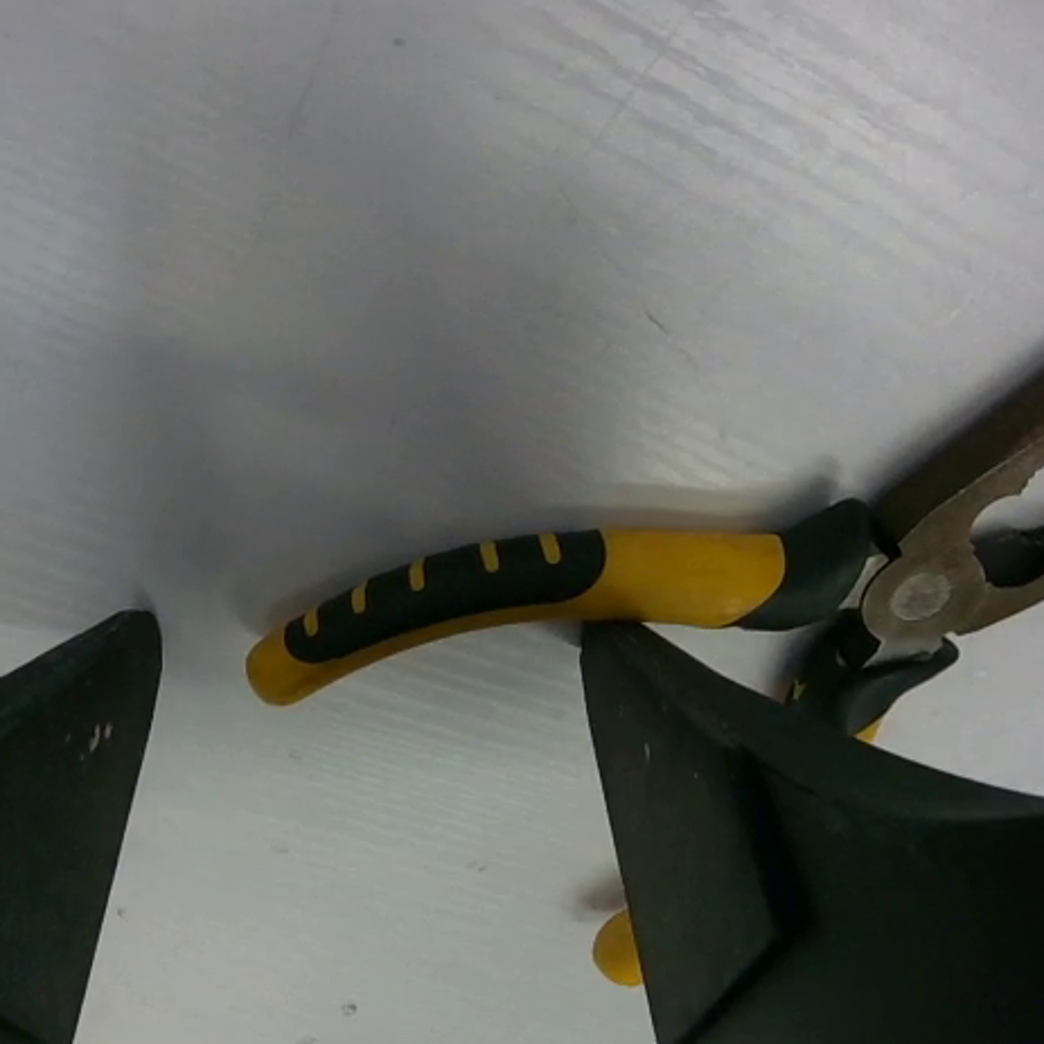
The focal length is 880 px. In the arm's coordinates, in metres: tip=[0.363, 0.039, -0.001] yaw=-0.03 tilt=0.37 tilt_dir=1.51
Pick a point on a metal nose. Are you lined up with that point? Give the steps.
Metal nose: at (986, 458)
Going straight down, the gripper lands at: (368, 625)
Offset right in the picture ≈ 0.086 m
Offset up in the picture ≈ 0.037 m
Picture right, in the arm's axes = (cos(yaw), sin(yaw)) = (cos(-0.03), sin(-0.03)) = (1.000, -0.030)
Picture up, in the arm's axes = (-sin(yaw), cos(yaw)) = (0.030, 1.000)
Move = offset right * picture right + offset up * picture up = 0.086 * (1.000, -0.030) + 0.037 * (0.030, 1.000) = (0.087, 0.034) m
New position = tip + move = (0.363, 0.039) + (0.087, 0.034) = (0.450, 0.073) m
Distance to move = sqrt(0.087^2 + 0.034^2) = 0.093 m
Lined up (within 0.02 m)? 0.093 >= 0.02, so no
